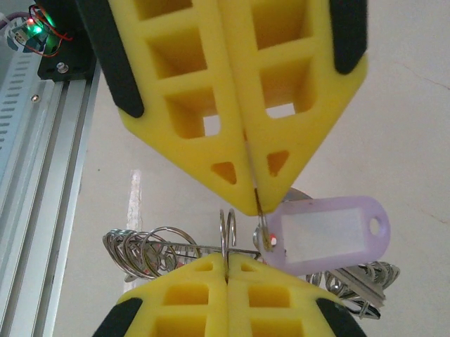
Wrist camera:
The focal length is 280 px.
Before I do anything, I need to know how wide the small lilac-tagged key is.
~0.9in.
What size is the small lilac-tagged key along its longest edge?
~1.6in.
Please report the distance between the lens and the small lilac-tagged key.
~3.6in.
